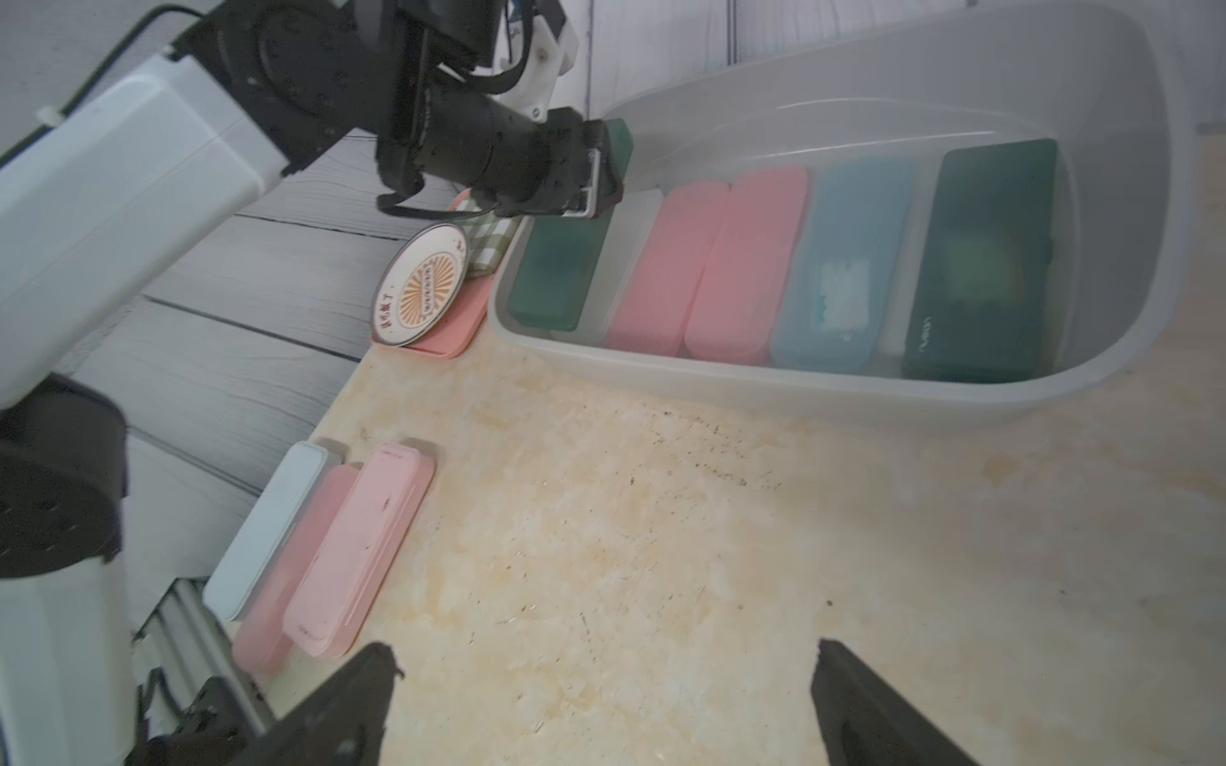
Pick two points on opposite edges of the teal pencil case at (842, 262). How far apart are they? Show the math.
Actual size ≈ 7.7 cm
Opposite edges: (796, 250), (891, 276)
Size in pixels = √((891 - 796)² + (276 - 250)²) = 98 px
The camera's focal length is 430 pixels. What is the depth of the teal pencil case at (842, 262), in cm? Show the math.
Depth = focal length · actual size / size in pixels = 430 · 7.7 / 98 = 33.8 cm
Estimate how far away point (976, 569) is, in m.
0.25
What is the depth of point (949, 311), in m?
0.29
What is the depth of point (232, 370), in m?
0.62
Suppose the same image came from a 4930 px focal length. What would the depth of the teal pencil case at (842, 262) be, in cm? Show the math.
Depth = focal length · actual size / size in pixels = 4930 · 7.7 / 98 = 387.4 cm
